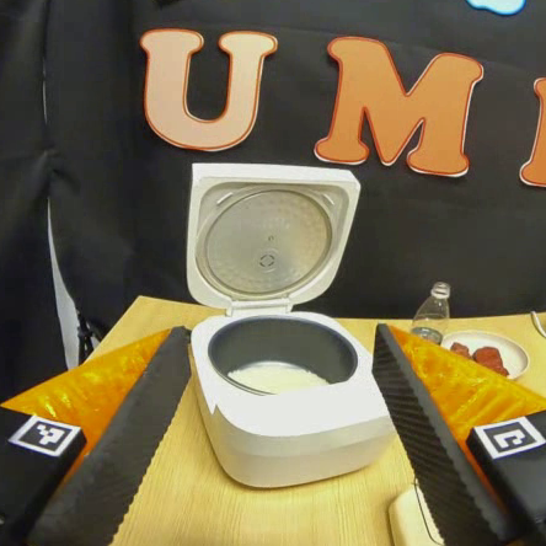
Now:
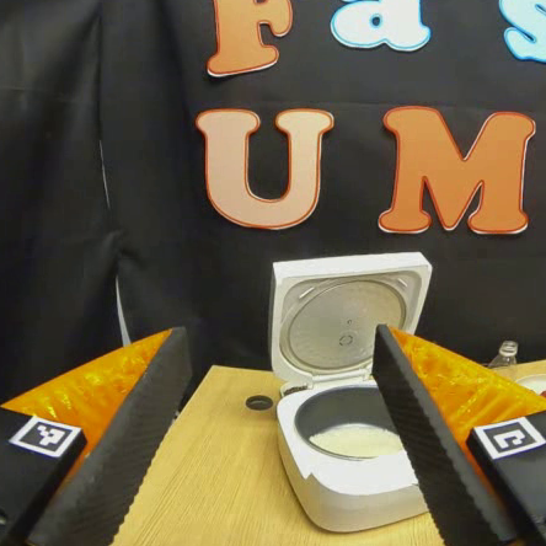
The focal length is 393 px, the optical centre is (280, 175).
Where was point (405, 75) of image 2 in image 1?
[355, 9]
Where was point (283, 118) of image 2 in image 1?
[227, 39]
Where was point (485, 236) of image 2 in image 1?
[423, 176]
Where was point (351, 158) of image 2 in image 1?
[291, 83]
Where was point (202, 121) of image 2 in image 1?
[146, 39]
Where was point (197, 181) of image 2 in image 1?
[136, 99]
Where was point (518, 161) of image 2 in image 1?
[462, 104]
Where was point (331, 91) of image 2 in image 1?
[278, 18]
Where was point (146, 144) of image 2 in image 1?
[89, 64]
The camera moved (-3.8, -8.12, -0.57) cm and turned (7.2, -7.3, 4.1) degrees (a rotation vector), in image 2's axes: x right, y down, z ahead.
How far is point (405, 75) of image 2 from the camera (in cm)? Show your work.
Match in image 1: (355, 9)
Lens distortion: too large to triangulate
Depth by eye ≈ 83.3 cm
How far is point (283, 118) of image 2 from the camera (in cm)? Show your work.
Match in image 1: (227, 39)
Lens distortion: too large to triangulate
Depth by eye ≈ 88.4 cm
